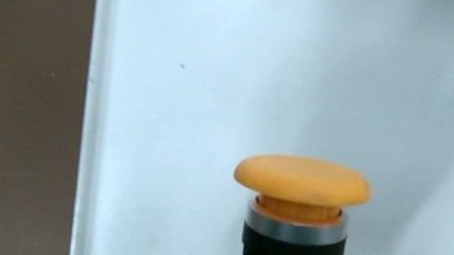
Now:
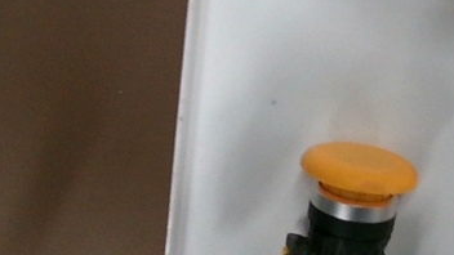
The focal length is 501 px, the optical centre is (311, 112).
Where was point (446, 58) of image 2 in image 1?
[350, 31]
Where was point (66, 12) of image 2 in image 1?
out of view
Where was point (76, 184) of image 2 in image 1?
[1, 169]
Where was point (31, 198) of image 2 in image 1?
out of view
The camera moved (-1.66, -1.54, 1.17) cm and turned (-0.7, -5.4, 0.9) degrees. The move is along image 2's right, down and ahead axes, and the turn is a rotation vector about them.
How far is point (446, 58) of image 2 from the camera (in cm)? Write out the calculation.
Match in image 1: (350, 31)
Lens distortion: small
Without the rotation = (350, 31) rotated by (0.7, 5.4, -0.9) degrees = (397, 23)
Shift in x = 397 - 446 = -49 px
Pixels from centre = 397 - 311 = 86 px
Depth = (focal length × move right - pixels from centre × move ahead) / shift = (501 × (-1.66) - 86 × 1.17) / (-49) = (-831.66 - 100.62) / (-49) = -932.28 / (-49) = 19.0 cm
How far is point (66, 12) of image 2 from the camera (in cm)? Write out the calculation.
Match in image 1: out of view, so can't triangulate
Estimated depth ≈ 39.7 cm
